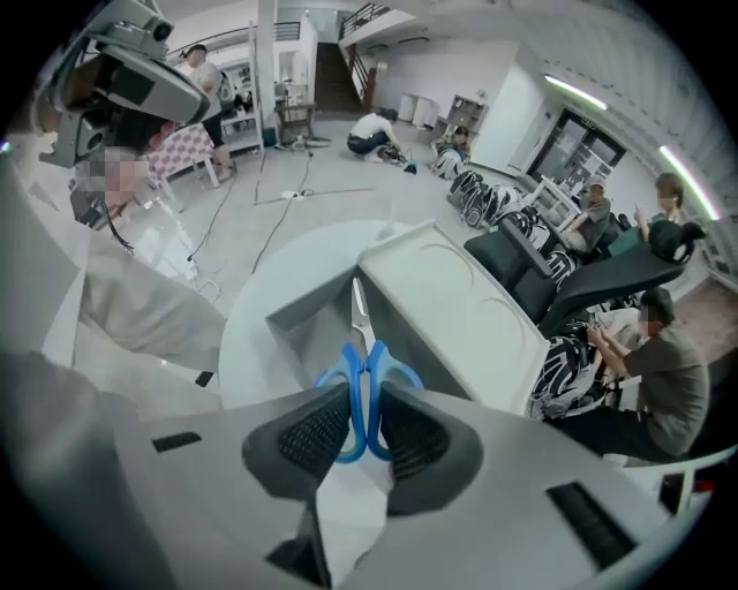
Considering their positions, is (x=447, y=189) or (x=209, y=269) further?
(x=447, y=189)

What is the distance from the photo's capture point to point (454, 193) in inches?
62.30

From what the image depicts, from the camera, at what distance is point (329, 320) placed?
22.4 centimetres

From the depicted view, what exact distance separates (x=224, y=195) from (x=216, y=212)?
0.983ft

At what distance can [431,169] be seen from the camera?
6.876 feet

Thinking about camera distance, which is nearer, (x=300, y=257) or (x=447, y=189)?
(x=300, y=257)

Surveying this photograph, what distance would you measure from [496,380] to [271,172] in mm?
2397

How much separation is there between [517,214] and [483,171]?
9.053ft

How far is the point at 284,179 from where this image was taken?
149.8 cm

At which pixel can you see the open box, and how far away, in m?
[461, 311], 0.171 m

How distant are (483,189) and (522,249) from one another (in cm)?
135.3

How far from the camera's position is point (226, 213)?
46.61 inches

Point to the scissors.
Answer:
[364, 367]

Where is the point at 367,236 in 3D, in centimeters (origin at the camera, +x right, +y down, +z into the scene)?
(-0.4, -11.2, 30.7)

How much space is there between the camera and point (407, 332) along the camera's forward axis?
167 mm

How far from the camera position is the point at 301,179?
1.53 metres

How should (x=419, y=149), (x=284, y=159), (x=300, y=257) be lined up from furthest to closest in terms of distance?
(x=419, y=149) > (x=284, y=159) > (x=300, y=257)

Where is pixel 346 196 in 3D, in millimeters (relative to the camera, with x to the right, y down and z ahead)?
(-211, -938, 1461)

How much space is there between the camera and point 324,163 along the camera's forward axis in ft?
5.78
